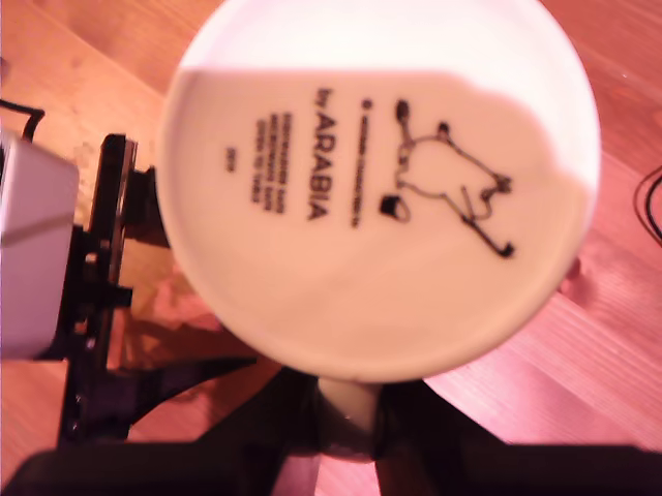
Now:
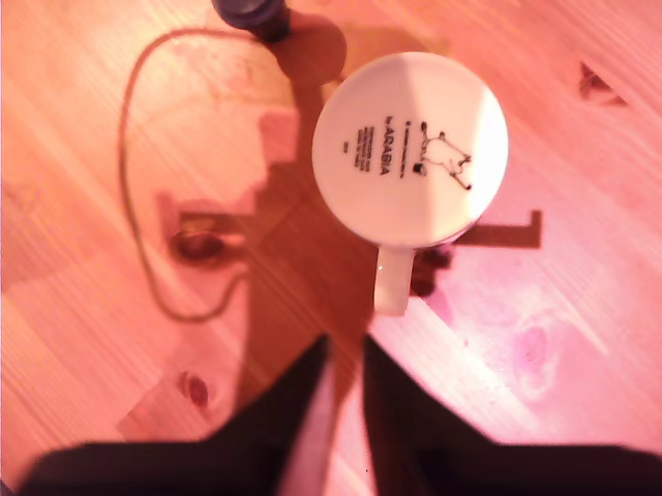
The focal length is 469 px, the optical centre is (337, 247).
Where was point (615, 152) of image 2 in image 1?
hidden
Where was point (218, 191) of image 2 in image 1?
hidden
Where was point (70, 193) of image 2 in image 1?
out of view
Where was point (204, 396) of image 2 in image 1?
hidden
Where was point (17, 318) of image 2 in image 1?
out of view
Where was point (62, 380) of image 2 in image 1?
out of view
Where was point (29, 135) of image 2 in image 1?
out of view
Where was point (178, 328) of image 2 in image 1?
hidden
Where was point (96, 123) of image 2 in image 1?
out of view
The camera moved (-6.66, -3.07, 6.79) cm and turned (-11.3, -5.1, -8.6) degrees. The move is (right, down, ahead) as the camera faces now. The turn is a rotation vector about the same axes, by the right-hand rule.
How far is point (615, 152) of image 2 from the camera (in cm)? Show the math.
In image 1: hidden, so can't triangulate
Depth ≈ 23.5 cm
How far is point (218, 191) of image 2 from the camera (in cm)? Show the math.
In image 1: hidden, so can't triangulate
Depth ≈ 26.9 cm
